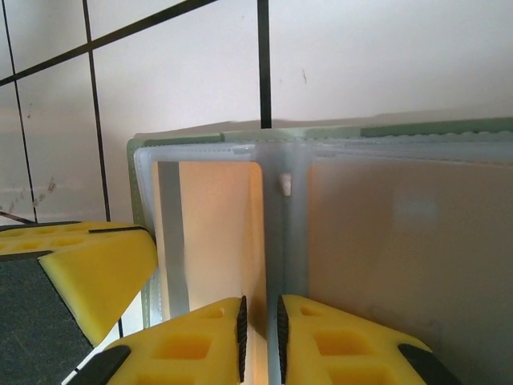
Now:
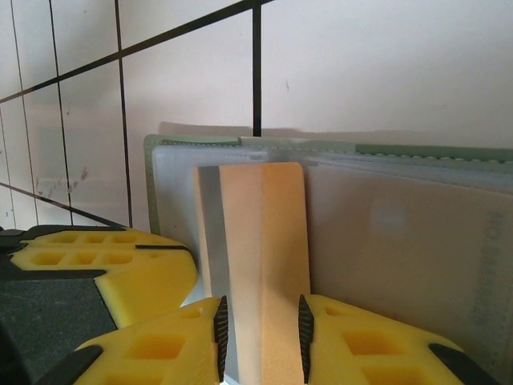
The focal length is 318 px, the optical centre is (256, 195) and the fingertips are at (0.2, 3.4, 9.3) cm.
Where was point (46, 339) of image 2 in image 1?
out of view
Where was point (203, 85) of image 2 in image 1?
[197, 78]
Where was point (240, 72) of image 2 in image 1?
[242, 62]
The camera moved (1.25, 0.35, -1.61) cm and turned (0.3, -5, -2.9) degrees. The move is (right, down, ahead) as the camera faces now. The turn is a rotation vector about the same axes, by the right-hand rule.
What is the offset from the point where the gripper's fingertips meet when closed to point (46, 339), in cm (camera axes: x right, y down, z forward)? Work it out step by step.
Same point in image 1: out of view, so can't triangulate
Depth by eye ~ 10.3 cm
Right of the camera = (x - centre x) * depth / focal length = (46 - 256) * 10.3 / 318 = -6.8 cm
Down from the camera = (y - centre y) * depth / focal length = (339 - 195) * 10.3 / 318 = 4.7 cm
Offset = (right, down, depth) - fingertips = (-6.8, 4.7, 10.3) - (0.2, 3.4, 9.3) = (-7.0, 1.3, 1.0) cm
Would the fingertips close on that exact spot? no
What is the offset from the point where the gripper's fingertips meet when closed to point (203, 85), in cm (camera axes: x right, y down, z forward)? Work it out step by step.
Same point in image 1: (197, 78)
Lens distortion: small
Without the rotation = (197, 78) rotated by (-0.3, 5, 2.9) degrees = (231, 79)
Disparity in x = 231 - 203 = 28 px
Pixels from centre = 231 - 256 = -25 px
Depth = (focal length * move right - pixels from centre * move ahead) / disparity = (318 * 1.25 - (-25) * (-1.61)) / 28 = (397.5 - 40.25) / 28 = 357.25 / 28 = 12.8 cm
Right of the camera = (x - centre x) * depth / focal length = (203 - 256) * 12.8 / 318 = -2.1 cm
Down from the camera = (y - centre y) * depth / focal length = (85 - 195) * 12.8 / 318 = -4.4 cm
Offset = (right, down, depth) - fingertips = (-2.1, -4.4, 12.8) - (0.2, 3.4, 9.3) = (-2.3, -7.8, 3.5) cm
Would the fingertips close on that exact spot? no
